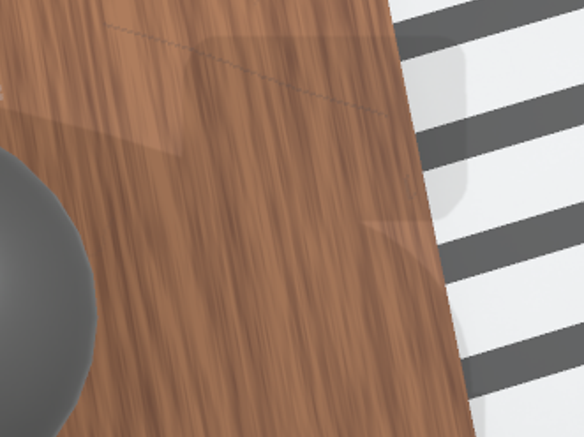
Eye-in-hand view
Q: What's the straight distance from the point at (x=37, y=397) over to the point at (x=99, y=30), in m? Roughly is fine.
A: 0.09 meters.
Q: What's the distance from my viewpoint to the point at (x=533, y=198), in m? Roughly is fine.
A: 0.21 meters.
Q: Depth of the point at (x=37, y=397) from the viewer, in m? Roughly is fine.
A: 0.15 meters.
